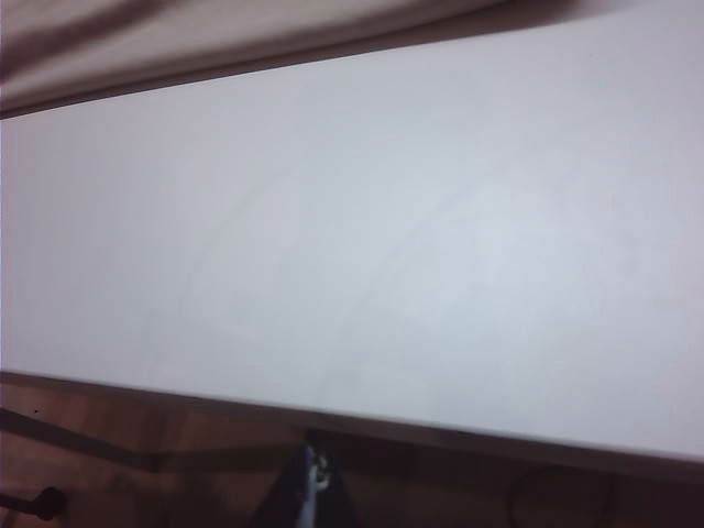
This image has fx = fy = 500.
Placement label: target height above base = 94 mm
Q: Please tell me the depth of the spot at (344, 395) as seen from the camera. In cm, please. Answer in a sentence.
A: It's about 15.4 cm away.
Q: Who's closer to the camera, the point @ (166, 43) or the spot at (487, 235)? Answer in a sentence.
A: The spot at (487, 235) is in front.
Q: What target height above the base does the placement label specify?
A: The label specifies a target height of 94 mm.
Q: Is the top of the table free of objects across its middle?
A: Yes, the middle of the tabletop is clear.
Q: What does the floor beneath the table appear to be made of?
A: The floor appears to be made of wood or a wood-look material.
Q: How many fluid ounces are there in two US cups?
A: 16 US fluid ounces
Q: Please report the distance between the lens and the spot at (106, 284). In cm, please. Tell me briefly.
A: Around 22.1 cm.
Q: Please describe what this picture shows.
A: The picture shows a pale, bare tabletop viewed from above at an angle, with draped cloth along its far edge and a dark reddish-brown floor below its near edge.
